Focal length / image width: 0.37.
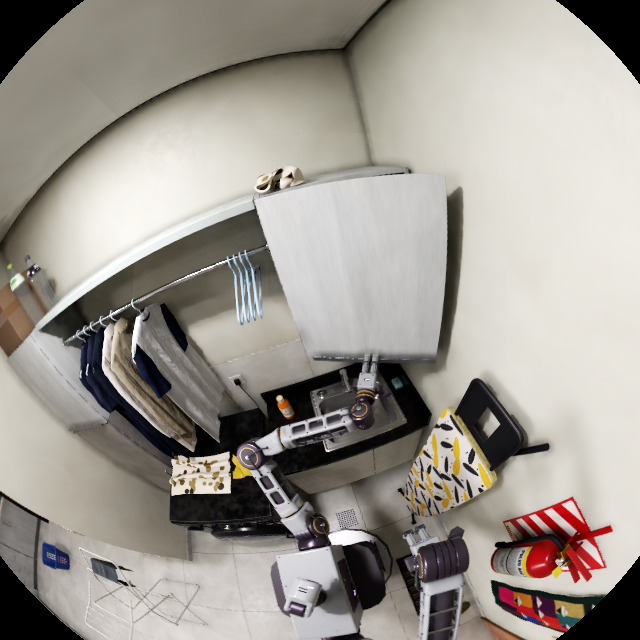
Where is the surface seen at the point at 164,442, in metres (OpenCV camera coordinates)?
(-0.881, 0.694, 1.034)

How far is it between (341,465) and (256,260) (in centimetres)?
127.5

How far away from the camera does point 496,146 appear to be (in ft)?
1.018

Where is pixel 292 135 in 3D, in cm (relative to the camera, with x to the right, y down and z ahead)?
(-11.0, -73.7, 75.5)

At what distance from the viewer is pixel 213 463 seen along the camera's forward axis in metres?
1.119

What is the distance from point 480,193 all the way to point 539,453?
2.319 ft

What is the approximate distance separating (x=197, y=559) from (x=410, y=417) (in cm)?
229.8

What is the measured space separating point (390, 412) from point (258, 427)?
82.2cm

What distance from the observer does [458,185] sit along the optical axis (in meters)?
0.487

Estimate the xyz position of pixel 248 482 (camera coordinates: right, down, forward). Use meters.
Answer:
(-0.378, 0.859, 1.026)

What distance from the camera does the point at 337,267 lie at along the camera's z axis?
2.225ft

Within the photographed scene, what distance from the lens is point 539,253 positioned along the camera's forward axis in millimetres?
327

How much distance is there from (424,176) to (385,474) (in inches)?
82.10

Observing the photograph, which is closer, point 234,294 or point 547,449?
point 547,449

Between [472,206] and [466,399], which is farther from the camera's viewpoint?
[466,399]

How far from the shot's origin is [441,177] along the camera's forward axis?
441 mm

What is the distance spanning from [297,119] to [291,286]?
2.273 feet

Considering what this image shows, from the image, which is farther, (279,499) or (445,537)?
(445,537)

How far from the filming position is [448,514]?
107.6 cm

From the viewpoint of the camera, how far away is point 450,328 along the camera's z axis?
777 millimetres

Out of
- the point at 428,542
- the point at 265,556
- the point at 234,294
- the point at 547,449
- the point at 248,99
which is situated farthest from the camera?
the point at 265,556

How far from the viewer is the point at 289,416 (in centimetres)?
140.0

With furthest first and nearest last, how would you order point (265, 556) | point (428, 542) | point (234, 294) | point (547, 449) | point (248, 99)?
1. point (265, 556)
2. point (234, 294)
3. point (248, 99)
4. point (547, 449)
5. point (428, 542)
